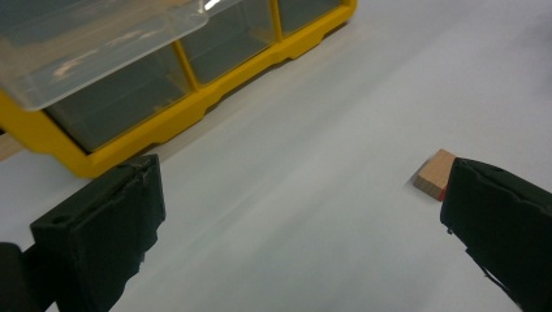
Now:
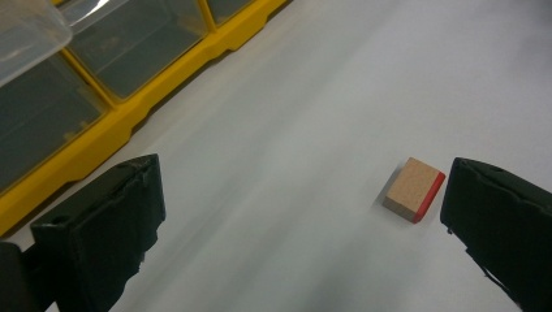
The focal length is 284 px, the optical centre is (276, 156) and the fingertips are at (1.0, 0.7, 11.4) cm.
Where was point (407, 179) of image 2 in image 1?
[437, 164]
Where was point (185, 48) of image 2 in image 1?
[255, 52]
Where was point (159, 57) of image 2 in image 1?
[235, 56]
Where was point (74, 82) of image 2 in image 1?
[167, 68]
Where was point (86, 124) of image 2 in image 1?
[172, 100]
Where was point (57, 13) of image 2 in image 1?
[198, 4]
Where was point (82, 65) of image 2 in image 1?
[182, 52]
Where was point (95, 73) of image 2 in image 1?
[189, 60]
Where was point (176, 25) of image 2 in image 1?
[247, 34]
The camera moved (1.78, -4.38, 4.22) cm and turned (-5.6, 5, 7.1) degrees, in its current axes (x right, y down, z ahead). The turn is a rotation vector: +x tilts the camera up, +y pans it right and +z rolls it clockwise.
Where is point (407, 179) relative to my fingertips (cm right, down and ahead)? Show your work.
In image 1: (437, 164)
Lens distortion: small
With the camera's turn undone = (437, 164) rotated by (5.6, -5, -7.1) degrees = (405, 119)
Parallax in y = 119 - 179 = -60 px
Pixels from centre = 119 - 156 = -37 px
Depth = (focal length * move down - pixels from centre * move ahead) / parallax = (284 * (-4.38) - (-37) * 4.22) / (-60) = (-1243.92 - (-156.14)) / (-60) = -1087.78 / (-60) = 18.1 cm
Right of the camera = (x - centre x) * depth / focal length = (407 - 276) * 18.1 / 284 = 8.3 cm
Down from the camera = (y - centre y) * depth / focal length = (179 - 156) * 18.1 / 284 = 1.5 cm
From the fingertips = (right, down, depth) - fingertips = (8.3, 1.5, 18.1) - (1.0, 0.7, 11.4) = (7.3, 0.8, 6.7) cm
Would closing now pinch that exact spot? no
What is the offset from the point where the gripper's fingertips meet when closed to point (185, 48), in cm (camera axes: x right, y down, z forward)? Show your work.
In image 1: (255, 52)
Lens distortion: small
With the camera's turn undone = (255, 52) rotated by (5.6, -5, -7.1) degrees = (213, 23)
Parallax in x = 213 - 185 = 28 px
Pixels from centre = 213 - 276 = -63 px
Depth = (focal length * move right - pixels from centre * move ahead) / parallax = (284 * 1.78 - (-63) * 4.22) / 28 = (505.52 - (-265.86)) / 28 = 771.38 / 28 = 27.5 cm
Right of the camera = (x - centre x) * depth / focal length = (185 - 276) * 27.5 / 284 = -8.8 cm
Down from the camera = (y - centre y) * depth / focal length = (48 - 156) * 27.5 / 284 = -10.5 cm
From the fingertips = (right, down, depth) - fingertips = (-8.8, -10.5, 27.5) - (1.0, 0.7, 11.4) = (-9.8, -11.2, 16.1) cm
Would closing now pinch that exact spot? no
